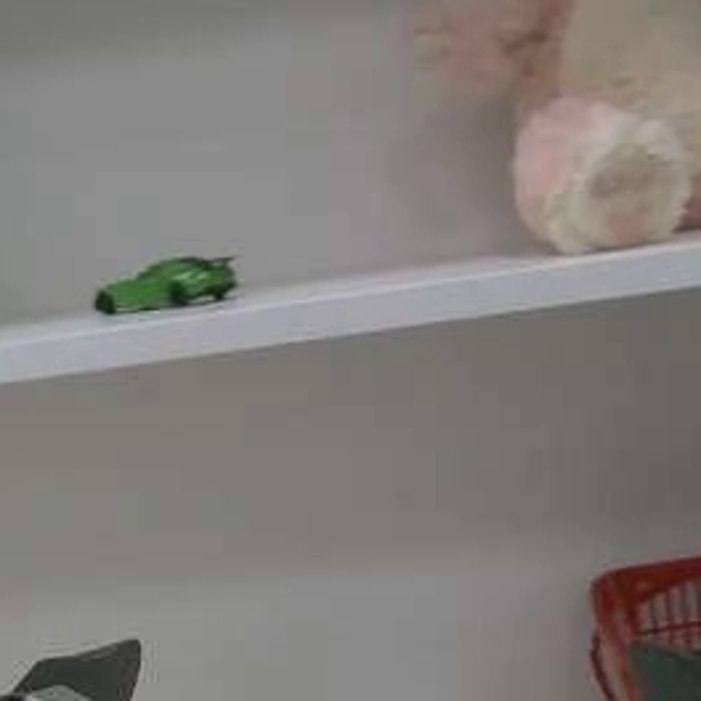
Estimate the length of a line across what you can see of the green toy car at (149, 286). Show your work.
Real span ≈ 7.4 cm
Opposite edges: (100, 292), (234, 276)
Apparent span = sqrt((234 - 100)^2 + (292 - 276)^2) = 135 px
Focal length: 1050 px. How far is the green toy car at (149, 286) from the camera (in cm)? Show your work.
Depth = focal length * real span / apparent span = 1050 * 7.4 / 135 = 57.6 cm
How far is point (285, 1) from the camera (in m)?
0.665
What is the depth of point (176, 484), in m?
0.730
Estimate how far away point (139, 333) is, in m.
0.468
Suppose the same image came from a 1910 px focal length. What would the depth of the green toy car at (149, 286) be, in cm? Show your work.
Depth = focal length * real span / apparent span = 1910 * 7.4 / 135 = 104.7 cm
